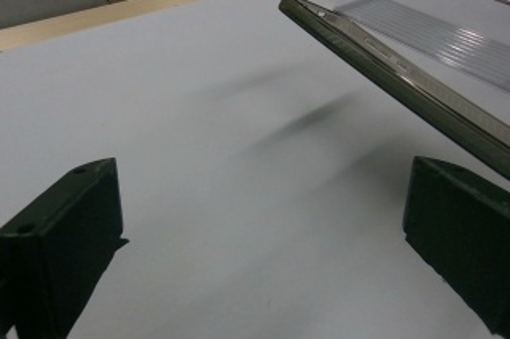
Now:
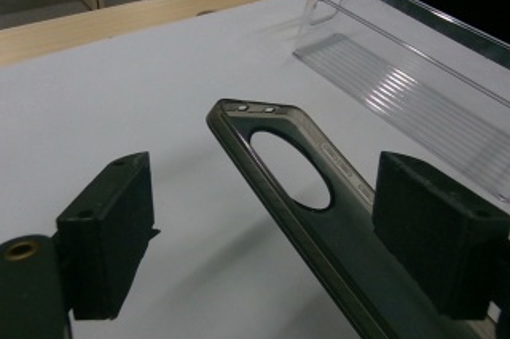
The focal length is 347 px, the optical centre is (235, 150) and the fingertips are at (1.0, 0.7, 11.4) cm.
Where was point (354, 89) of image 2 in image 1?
[391, 32]
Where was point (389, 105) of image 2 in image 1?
[426, 42]
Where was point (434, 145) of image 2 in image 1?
[471, 70]
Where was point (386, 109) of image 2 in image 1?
[423, 45]
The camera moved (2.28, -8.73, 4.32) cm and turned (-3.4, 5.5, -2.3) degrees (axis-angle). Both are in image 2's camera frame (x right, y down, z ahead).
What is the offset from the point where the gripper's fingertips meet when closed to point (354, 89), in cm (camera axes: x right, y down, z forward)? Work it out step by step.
Match in image 1: (391, 32)
Lens distortion: small
With the camera's turn undone = (391, 32) rotated by (3.4, -5.5, 2.3) degrees = (360, 19)
Disparity in y = 19 − 89 = -70 px
Pixels from centre = 19 − 150 = -131 px
Depth = (focal length × move down − pixels from centre × move ahead) ÷ disparity = (347 × (-8.73) − (-131) × 4.32) ÷ (-70) = (-3029.31 − (-565.92)) ÷ (-70) = -2463.39 ÷ (-70) = 35.2 cm
Right of the camera = (x − centre x) × depth ÷ focal length = (354 − 235) × 35.2 ÷ 347 = 12.1 cm
Down from the camera = (y − centre y) × depth ÷ focal length = (89 − 150) × 35.2 ÷ 347 = -6.2 cm
From the fingertips = (right, down, depth) − fingertips = (12.1, -6.2, 35.2) − (1.0, 0.7, 11.4) = (11.1, -6.9, 23.8) cm
Is that point where the fingertips would close? no
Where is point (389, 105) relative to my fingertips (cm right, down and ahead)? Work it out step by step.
Match in image 1: (426, 42)
Lens distortion: small
With the camera's turn undone = (426, 42) rotated by (3.4, -5.5, 2.3) degrees = (392, 32)
Disparity in y = 32 − 105 = -73 px
Pixels from centre = 32 − 150 = -118 px
Depth = (focal length × move down − pixels from centre × move ahead) ÷ disparity = (347 × (-8.73) − (-118) × 4.32) ÷ (-73) = (-3029.31 − (-509.76)) ÷ (-73) = -2519.55 ÷ (-73) = 34.5 cm
Right of the camera = (x − centre x) × depth ÷ focal length = (389 − 235) × 34.5 ÷ 347 = 15.3 cm
Down from the camera = (y − centre y) × depth ÷ focal length = (105 − 150) × 34.5 ÷ 347 = -4.5 cm
From the fingertips = (right, down, depth) − fingertips = (15.3, -4.5, 34.5) − (1.0, 0.7, 11.4) = (14.3, -5.2, 23.1) cm
Is that point where the fingertips would close? no
